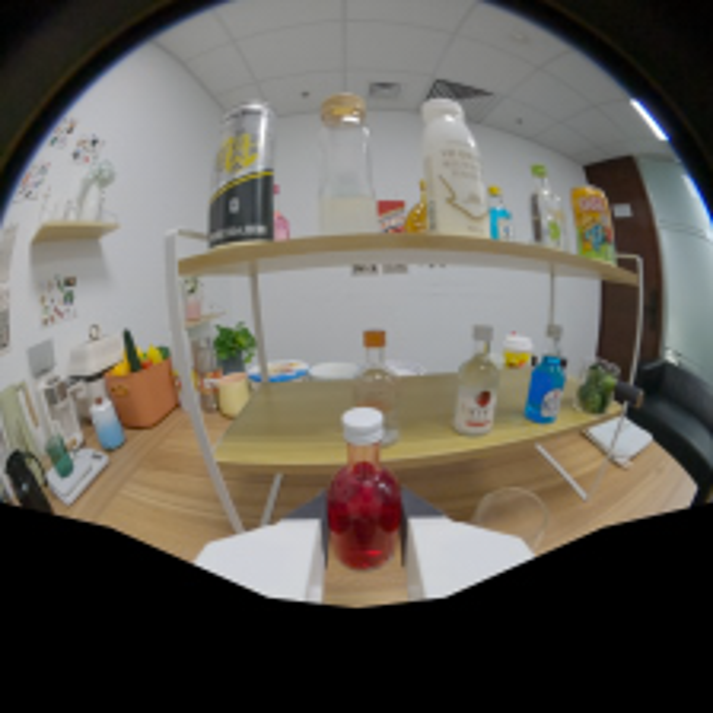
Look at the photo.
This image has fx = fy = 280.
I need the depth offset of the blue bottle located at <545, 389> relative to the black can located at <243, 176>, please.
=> By about 6.3 cm.
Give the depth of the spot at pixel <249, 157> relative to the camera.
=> It's about 15.7 cm away.
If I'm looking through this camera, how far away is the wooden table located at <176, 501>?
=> Roughly 32.8 cm from the viewpoint.
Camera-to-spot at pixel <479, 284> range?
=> Approximately 198.6 cm.
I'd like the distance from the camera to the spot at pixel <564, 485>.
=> Roughly 31.2 cm.
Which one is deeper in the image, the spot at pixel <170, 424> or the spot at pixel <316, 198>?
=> The spot at pixel <316, 198> sits farther back.
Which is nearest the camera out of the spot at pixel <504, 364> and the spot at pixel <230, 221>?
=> The closer one is the spot at pixel <230, 221>.
